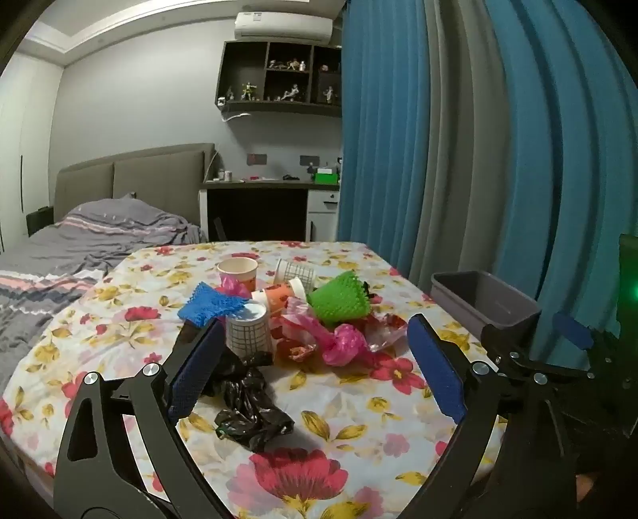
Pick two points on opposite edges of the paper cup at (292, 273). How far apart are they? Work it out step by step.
Actual size ≈ 7.9 cm
Edge pixels: (275, 268), (315, 281)
Apparent size = √((315 - 275)² + (281 - 268)²) = 42 px
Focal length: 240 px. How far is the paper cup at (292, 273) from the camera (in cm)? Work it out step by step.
Distance = focal length × actual size / apparent size = 240 × 7.9 / 42 = 45.1 cm
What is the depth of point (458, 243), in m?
0.628
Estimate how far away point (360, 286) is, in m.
0.314
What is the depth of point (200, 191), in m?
1.387
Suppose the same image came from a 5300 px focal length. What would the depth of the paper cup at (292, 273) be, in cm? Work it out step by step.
Distance = focal length × actual size / apparent size = 5300 × 7.9 / 42 = 996.9 cm
